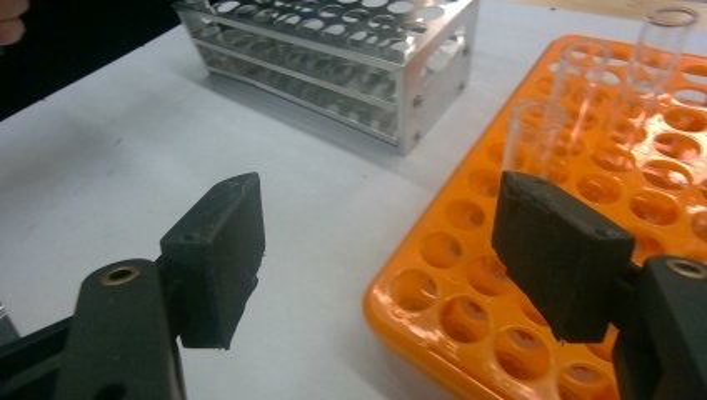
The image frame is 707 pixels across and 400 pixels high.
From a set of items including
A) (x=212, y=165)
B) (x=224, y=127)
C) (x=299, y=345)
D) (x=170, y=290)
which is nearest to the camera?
(x=170, y=290)

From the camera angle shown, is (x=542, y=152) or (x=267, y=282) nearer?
(x=542, y=152)

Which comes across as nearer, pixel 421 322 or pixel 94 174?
pixel 421 322

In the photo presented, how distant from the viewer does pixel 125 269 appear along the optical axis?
69mm

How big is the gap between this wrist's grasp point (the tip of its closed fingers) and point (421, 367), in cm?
6.8

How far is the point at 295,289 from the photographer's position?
0.212 meters

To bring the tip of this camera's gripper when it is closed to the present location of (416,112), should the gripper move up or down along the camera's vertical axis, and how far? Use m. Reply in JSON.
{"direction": "up", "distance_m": 0.066}

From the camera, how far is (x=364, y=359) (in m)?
0.183

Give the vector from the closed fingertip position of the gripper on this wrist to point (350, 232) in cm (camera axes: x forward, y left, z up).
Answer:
(12.0, 1.0, -1.4)

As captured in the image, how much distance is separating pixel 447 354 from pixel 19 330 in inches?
10.02

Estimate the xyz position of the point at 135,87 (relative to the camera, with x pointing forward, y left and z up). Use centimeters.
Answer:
(38.3, 23.1, 11.9)

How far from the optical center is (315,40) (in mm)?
245

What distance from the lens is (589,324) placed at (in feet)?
0.239

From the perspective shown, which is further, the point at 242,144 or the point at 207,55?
the point at 207,55

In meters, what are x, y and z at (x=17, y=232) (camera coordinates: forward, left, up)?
(0.271, 0.253, -0.025)

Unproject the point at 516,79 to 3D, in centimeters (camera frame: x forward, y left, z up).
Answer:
(30.5, -13.8, 10.2)

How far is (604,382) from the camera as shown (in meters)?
0.122

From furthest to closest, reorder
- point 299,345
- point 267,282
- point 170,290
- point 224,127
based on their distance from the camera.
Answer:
point 224,127 → point 267,282 → point 299,345 → point 170,290

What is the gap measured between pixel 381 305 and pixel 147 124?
299mm

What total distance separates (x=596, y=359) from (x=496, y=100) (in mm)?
217

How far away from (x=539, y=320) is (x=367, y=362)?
0.086 metres

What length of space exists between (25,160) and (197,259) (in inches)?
14.69

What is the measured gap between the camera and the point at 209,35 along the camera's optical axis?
33.6 centimetres

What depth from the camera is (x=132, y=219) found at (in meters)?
0.265

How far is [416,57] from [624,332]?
0.187 metres

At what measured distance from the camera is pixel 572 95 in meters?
0.210

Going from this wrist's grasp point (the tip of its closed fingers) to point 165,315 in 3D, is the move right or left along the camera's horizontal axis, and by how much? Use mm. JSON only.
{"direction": "left", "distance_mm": 39}
